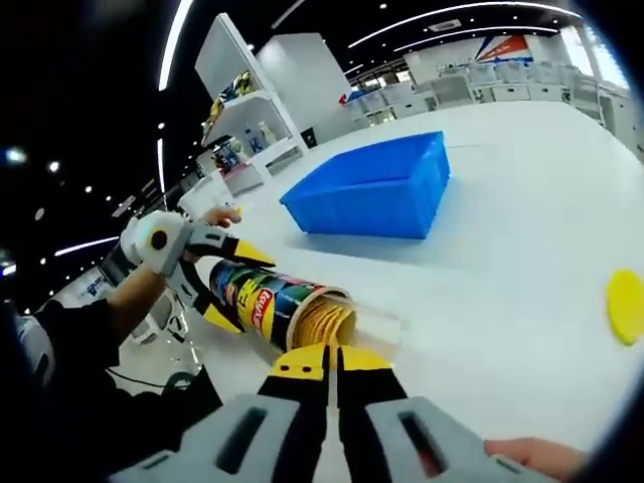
Of the spot at (362,259) and the spot at (202,191), the camera is farther from the spot at (202,191).
The spot at (483,254) and the spot at (477,154) sit about 25.5 cm from each other.
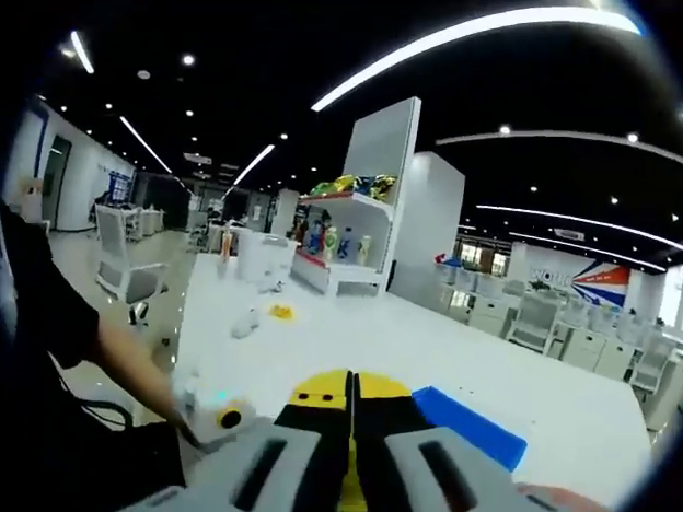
Of the spot at (280,246) and the spot at (316,108), the camera is farther from the spot at (316,108).
The spot at (316,108) and the spot at (343,278) sit about 232.3 cm from each other.
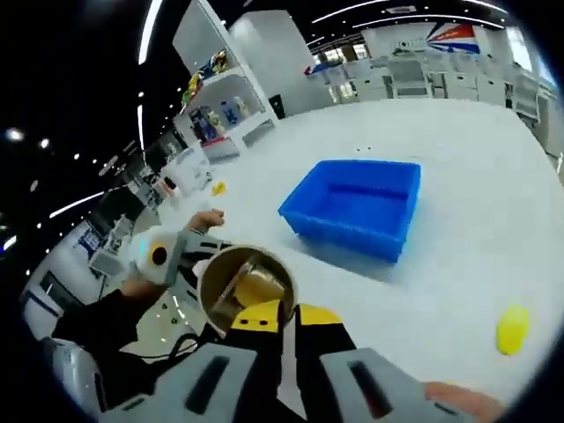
Of the spot at (240,140) and the spot at (164,205), the camera is farther from the spot at (164,205).
The spot at (316,200) and the spot at (240,140) sit about 84.7 cm from each other.
